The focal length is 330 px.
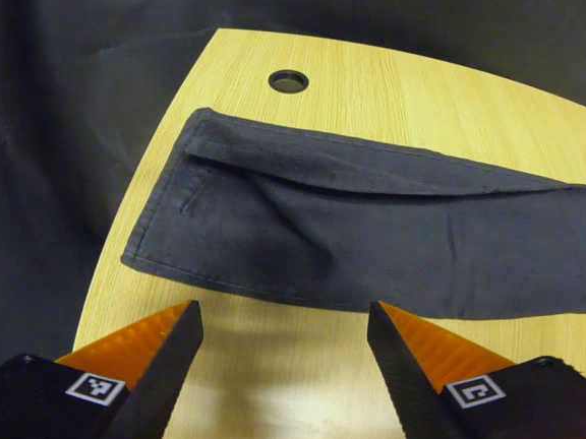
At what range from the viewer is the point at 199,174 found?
288 millimetres

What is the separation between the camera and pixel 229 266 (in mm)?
252

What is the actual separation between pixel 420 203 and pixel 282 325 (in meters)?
0.18

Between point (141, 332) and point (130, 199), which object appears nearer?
point (141, 332)

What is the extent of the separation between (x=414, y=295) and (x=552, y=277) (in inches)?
6.71

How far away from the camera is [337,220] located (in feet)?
0.91

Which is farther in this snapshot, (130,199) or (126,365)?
(130,199)

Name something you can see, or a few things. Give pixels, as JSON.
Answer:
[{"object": "wooden table", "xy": [450, 98]}]

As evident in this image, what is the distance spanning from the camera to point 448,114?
0.35m

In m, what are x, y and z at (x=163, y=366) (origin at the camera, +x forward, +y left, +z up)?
(0.099, 0.045, -0.061)

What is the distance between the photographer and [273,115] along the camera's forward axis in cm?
33.0

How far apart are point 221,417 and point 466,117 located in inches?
17.45

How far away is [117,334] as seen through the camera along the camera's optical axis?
10.8cm

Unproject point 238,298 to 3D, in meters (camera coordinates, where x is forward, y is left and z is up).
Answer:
(0.241, 0.041, -0.069)

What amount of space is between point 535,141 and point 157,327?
48.3cm

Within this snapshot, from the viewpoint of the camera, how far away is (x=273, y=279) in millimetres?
251

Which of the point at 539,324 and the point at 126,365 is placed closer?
the point at 126,365

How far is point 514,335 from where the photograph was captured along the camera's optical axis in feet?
0.76
